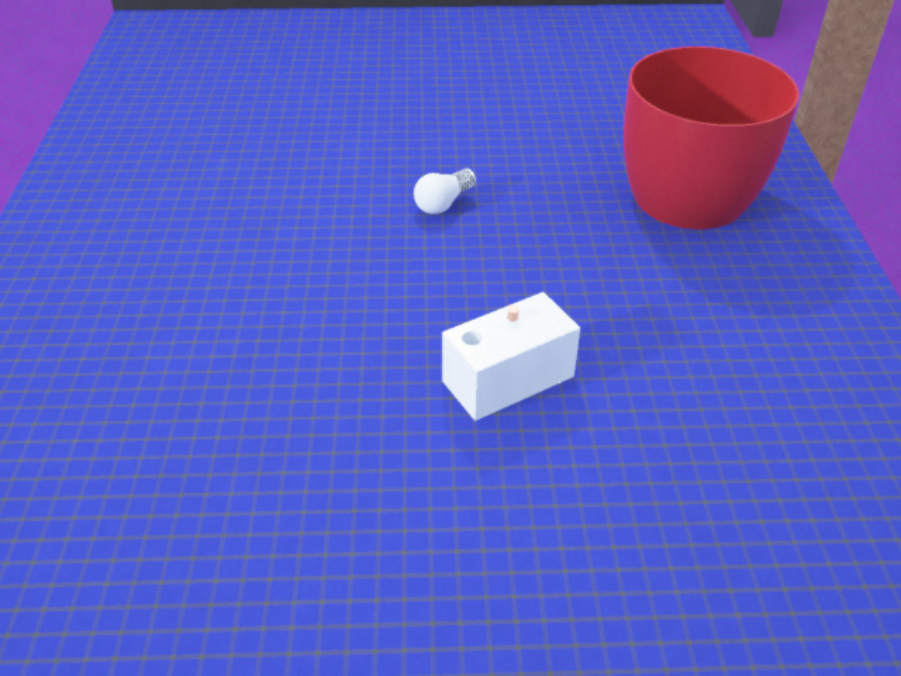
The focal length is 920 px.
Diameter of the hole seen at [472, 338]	0.011 m
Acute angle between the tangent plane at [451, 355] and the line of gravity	1°
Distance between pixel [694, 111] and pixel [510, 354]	0.273 m
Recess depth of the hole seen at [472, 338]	0.007 m
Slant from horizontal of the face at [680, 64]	89°
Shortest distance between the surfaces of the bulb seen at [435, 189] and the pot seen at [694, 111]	0.098 m
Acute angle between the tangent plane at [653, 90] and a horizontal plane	87°
